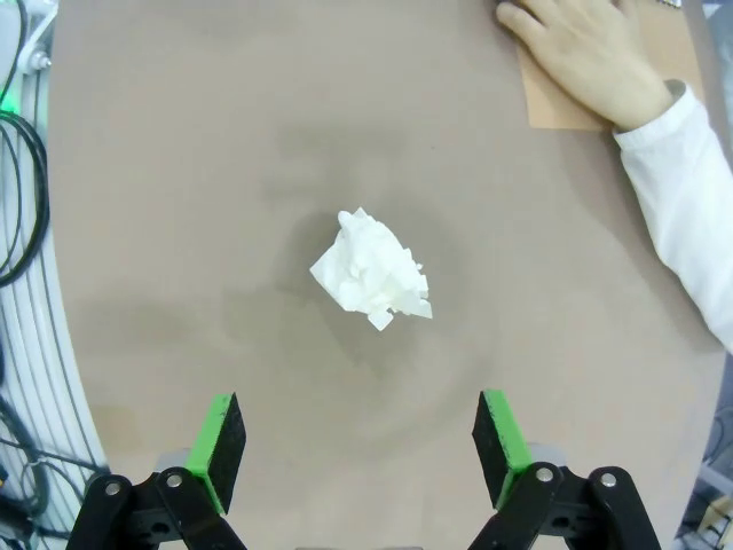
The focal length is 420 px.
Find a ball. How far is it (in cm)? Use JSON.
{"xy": [369, 283], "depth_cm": 22.4}
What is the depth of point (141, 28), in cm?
22.2
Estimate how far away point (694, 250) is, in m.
0.248
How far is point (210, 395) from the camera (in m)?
0.269
